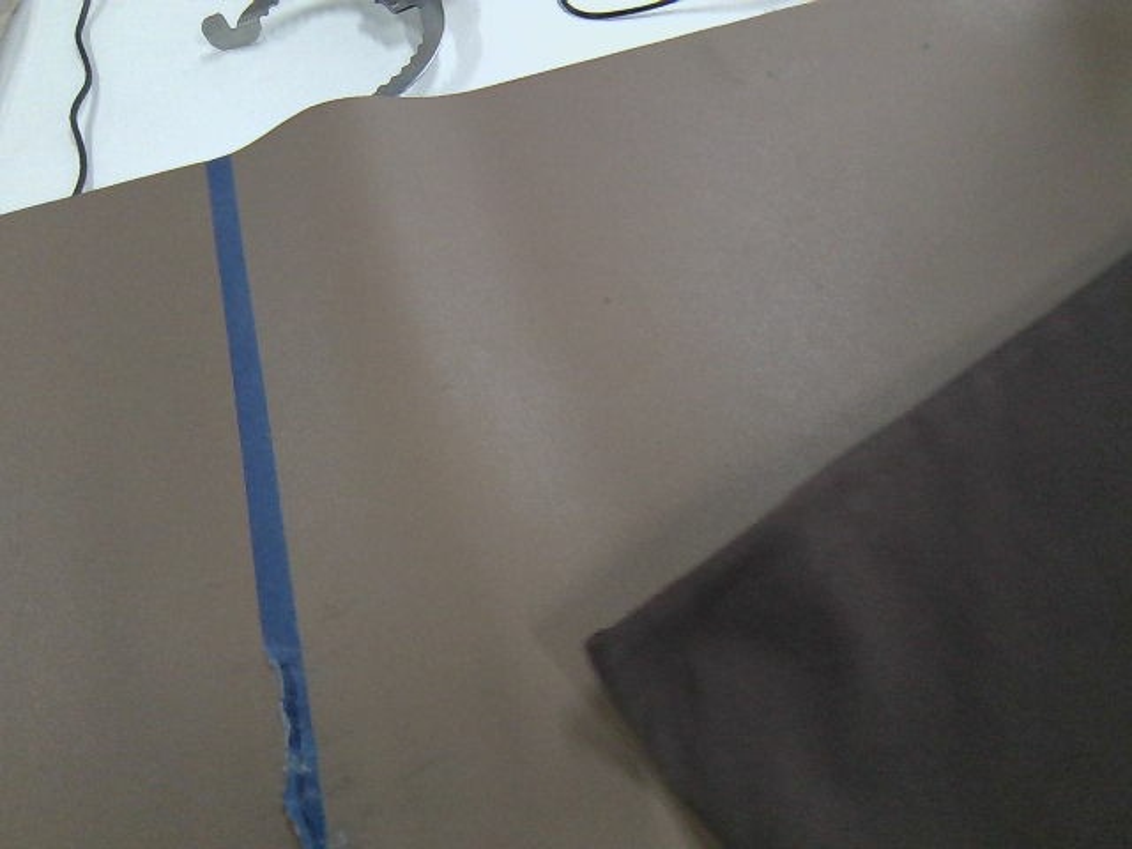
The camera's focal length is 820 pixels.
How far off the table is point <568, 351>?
0 mm
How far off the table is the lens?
226 mm
